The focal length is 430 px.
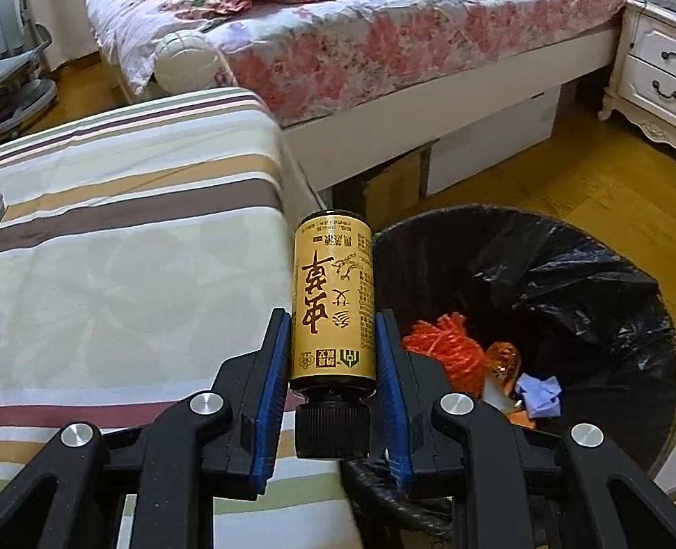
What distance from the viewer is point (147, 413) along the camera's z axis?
171 millimetres

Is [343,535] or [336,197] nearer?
[343,535]

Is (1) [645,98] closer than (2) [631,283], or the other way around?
(2) [631,283]

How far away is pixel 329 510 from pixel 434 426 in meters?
0.096

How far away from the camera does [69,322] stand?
201 mm

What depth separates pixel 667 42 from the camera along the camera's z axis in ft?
3.401

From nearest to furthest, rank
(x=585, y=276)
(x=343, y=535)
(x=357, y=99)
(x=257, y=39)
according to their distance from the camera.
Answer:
(x=343, y=535) → (x=585, y=276) → (x=257, y=39) → (x=357, y=99)

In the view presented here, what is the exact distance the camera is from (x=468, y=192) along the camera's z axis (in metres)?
1.218

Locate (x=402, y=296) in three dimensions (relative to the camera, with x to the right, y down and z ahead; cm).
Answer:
(5.3, 1.9, 35.4)

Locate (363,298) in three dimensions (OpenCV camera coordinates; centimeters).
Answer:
(0.7, 0.7, 11.7)

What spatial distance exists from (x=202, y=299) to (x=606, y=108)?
1826 mm

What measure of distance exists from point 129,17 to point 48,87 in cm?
190.2

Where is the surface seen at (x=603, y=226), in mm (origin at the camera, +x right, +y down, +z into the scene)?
(788, -119, 1097)

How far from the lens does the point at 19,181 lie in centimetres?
29.7

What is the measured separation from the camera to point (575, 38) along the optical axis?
3.488 feet

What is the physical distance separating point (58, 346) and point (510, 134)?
4.395 feet

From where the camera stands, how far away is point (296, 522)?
5.69 inches

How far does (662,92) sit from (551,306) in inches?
59.23

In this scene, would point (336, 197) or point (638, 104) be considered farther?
point (638, 104)

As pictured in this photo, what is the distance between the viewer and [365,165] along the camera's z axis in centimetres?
90.6

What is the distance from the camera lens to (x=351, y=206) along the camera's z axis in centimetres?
104.0

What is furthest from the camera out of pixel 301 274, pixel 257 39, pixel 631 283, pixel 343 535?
pixel 257 39

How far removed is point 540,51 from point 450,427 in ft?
4.143
